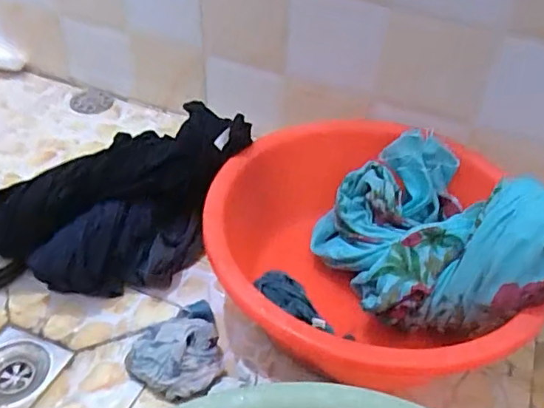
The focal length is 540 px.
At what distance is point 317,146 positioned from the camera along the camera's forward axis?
2.353ft

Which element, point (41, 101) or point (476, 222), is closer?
point (476, 222)

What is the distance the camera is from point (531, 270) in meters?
0.502

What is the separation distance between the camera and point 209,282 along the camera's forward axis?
2.313 ft

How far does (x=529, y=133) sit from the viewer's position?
73.9 centimetres

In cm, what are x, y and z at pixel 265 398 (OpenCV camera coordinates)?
(-0.5, 15.0, 41.8)

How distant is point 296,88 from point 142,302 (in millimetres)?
394

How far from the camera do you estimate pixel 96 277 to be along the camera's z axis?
65.7cm

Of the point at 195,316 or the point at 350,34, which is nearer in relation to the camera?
the point at 195,316

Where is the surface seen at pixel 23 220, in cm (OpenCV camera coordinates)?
(-29.0, 1.9, 64.7)

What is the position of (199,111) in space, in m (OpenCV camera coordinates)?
(-0.090, -0.116, 0.682)

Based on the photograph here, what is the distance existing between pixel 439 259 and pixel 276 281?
0.182 m

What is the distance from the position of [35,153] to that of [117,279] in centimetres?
30.4

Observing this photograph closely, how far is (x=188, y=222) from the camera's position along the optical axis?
69.3cm

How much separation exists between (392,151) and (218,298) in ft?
0.977

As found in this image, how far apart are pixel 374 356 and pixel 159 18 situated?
0.591 metres

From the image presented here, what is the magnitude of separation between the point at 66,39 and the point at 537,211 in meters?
0.758

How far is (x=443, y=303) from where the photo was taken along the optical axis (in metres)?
0.577

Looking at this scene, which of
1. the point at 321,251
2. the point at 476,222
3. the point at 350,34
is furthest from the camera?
the point at 350,34

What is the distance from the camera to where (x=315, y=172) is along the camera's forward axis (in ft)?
2.367

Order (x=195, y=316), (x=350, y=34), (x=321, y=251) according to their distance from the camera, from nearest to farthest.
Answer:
(x=195, y=316) → (x=321, y=251) → (x=350, y=34)

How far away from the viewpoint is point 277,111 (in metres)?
0.894
